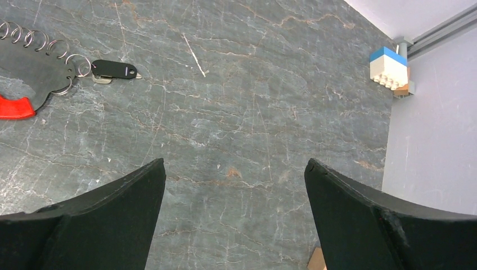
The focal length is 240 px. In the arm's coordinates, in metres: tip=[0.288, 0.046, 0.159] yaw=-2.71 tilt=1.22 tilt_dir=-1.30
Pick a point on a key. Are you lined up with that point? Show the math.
Key: at (108, 70)
Going straight down, the gripper lands at: (185, 185)
Offset right in the picture ≈ -0.098 m
Offset up in the picture ≈ 0.126 m
Picture right, in the arm's axes = (cos(yaw), sin(yaw)) = (cos(-2.71), sin(-2.71)) = (-0.908, -0.418)
Picture up, in the arm's axes = (-sin(yaw), cos(yaw)) = (0.418, -0.908)
Move = offset right × picture right + offset up × picture up = -0.098 × (-0.908, -0.418) + 0.126 × (0.418, -0.908) = (0.142, -0.073) m
Target = tip + move = (0.288, 0.046) + (0.142, -0.073) = (0.430, -0.027) m
Distance to move = √(0.142² + (-0.073)²) = 0.160 m
Lined up (within 0.02 m)? 0.160 ≥ 0.02, so no
